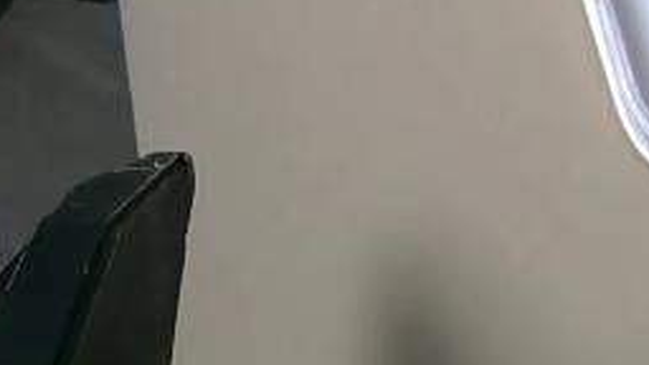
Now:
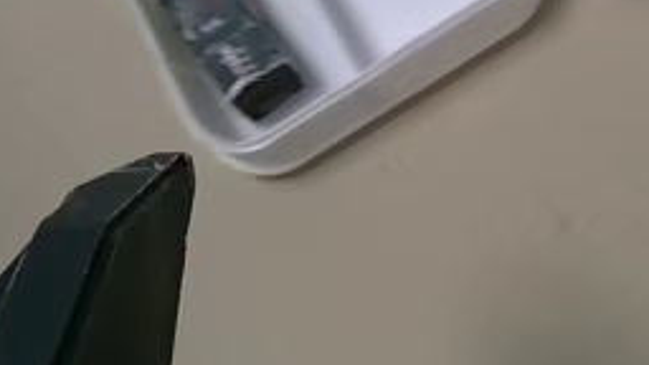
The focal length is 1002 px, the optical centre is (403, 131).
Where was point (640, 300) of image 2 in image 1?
out of view
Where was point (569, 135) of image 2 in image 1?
out of view
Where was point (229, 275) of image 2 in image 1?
[622, 325]
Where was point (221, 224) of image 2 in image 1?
[622, 249]
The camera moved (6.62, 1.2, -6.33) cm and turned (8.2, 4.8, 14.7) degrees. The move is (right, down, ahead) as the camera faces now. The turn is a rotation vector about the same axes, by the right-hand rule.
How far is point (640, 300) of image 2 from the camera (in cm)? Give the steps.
Match in image 1: out of view, so can't triangulate
Estimated depth ~ 18.9 cm
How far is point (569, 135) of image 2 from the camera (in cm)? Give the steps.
Match in image 1: out of view, so can't triangulate
Estimated depth ~ 20.3 cm
